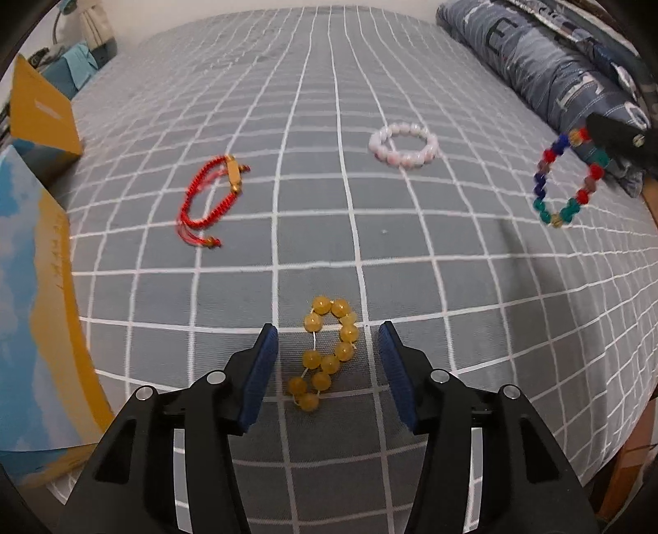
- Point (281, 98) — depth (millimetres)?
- 254 millimetres.
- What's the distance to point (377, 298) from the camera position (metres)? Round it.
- 0.14 metres.
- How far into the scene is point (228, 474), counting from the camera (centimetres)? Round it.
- 4 centimetres.
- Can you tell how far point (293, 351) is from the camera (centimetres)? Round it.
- 13 centimetres.
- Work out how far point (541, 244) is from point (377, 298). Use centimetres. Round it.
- 18 centimetres.
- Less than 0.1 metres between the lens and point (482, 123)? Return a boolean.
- False
